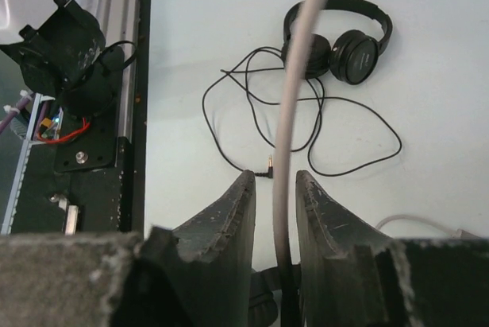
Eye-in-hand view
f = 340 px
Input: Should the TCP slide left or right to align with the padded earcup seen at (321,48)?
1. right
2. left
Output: 1
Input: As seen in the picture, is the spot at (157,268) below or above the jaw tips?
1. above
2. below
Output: 2
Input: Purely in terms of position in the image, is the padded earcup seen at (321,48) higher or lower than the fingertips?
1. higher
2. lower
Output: 1
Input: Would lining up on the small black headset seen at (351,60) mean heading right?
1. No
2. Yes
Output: 2
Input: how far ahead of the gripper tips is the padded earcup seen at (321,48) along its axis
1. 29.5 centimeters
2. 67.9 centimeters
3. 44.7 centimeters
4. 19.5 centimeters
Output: 1
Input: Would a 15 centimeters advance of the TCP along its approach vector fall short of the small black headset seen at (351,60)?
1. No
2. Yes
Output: 2
